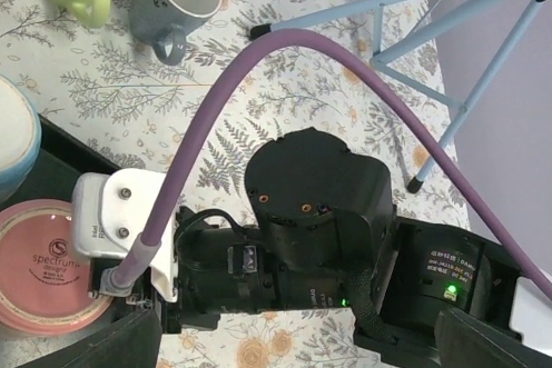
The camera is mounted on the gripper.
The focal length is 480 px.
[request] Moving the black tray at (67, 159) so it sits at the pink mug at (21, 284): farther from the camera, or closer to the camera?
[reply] closer
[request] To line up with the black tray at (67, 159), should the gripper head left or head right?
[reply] left
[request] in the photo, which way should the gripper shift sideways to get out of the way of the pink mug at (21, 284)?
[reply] right
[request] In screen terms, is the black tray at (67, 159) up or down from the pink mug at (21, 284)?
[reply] up
